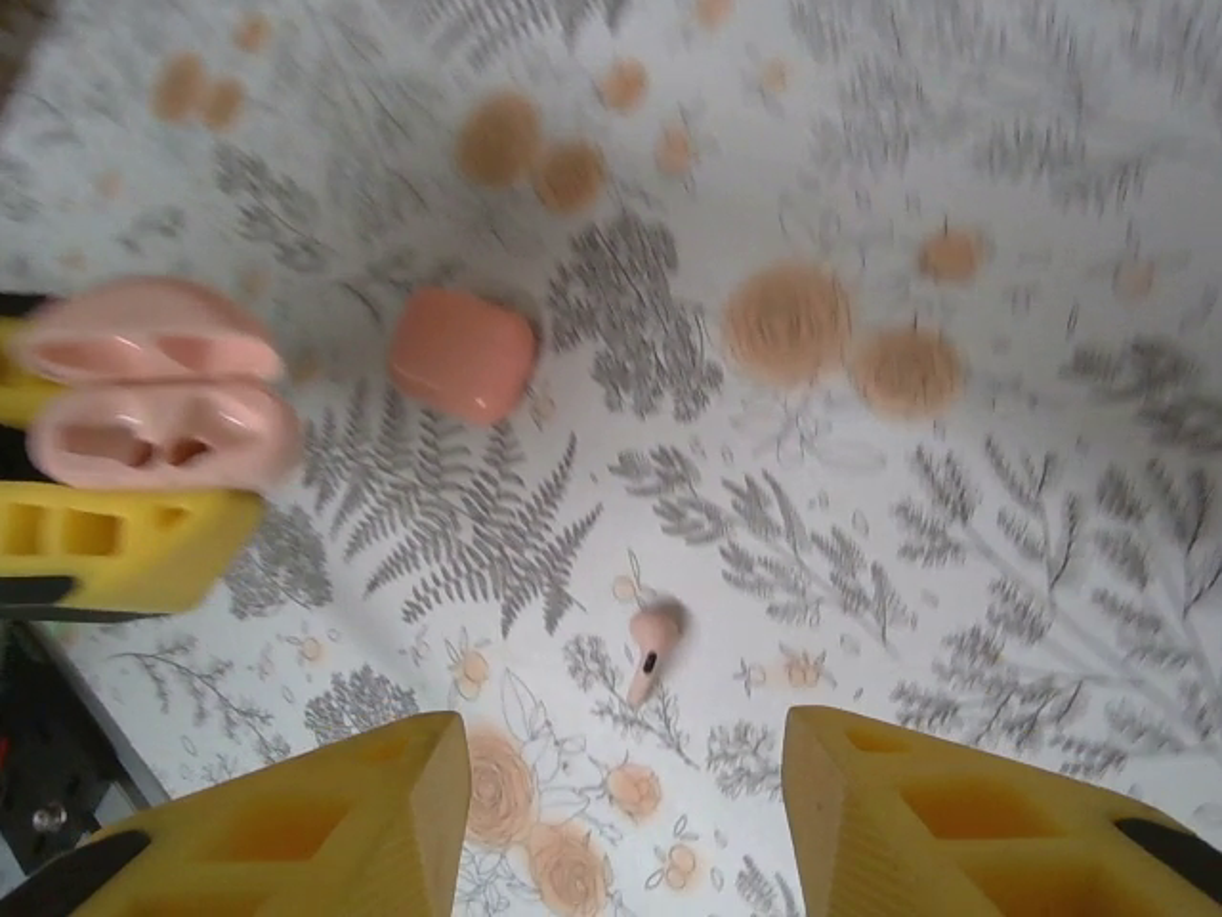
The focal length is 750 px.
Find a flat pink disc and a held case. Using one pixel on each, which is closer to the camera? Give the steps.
Flat pink disc: at (463, 352), depth: about 27.3 cm
Held case: at (155, 402), depth: about 15.0 cm
Depths: 15.0 < 27.3
Closer to the camera: held case
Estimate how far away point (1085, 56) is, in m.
0.22
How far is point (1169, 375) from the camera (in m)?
0.20
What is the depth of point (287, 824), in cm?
7.2
